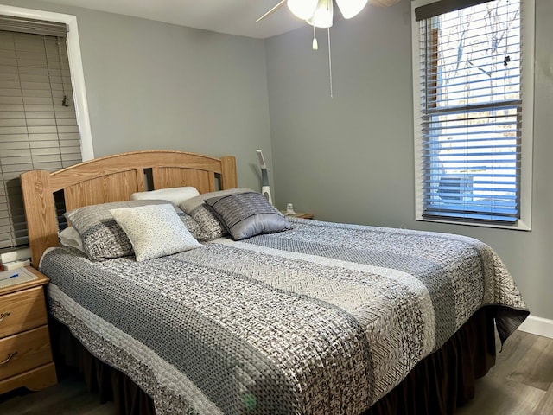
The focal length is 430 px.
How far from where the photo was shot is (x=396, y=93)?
3059 mm

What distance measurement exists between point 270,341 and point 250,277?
22.4 inches

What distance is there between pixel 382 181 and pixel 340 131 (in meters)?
0.54

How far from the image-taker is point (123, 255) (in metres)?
2.33

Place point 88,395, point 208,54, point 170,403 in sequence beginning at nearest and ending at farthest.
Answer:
point 170,403 → point 88,395 → point 208,54

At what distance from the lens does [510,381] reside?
7.25ft

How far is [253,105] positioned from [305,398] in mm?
3023

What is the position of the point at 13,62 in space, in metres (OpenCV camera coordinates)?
(-1.59, -0.87, 2.58)

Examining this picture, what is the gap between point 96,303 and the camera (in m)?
1.90

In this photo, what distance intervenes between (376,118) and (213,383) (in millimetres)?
2454

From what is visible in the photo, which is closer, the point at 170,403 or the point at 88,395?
the point at 170,403

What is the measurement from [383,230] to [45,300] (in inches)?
77.4

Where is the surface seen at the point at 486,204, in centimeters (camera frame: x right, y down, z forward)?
(137, -2, 279)

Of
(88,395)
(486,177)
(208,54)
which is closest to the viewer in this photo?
(88,395)

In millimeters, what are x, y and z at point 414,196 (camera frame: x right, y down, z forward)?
(996, -78, 3090)

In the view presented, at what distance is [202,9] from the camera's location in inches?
116

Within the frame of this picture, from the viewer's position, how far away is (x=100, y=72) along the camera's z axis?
2.91 metres

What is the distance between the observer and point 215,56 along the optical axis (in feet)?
11.6

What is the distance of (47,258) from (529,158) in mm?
2898

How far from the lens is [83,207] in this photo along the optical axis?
8.46 feet

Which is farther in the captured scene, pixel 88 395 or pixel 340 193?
pixel 340 193

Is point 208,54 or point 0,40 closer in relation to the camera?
point 0,40

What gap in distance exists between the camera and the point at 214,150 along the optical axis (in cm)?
358
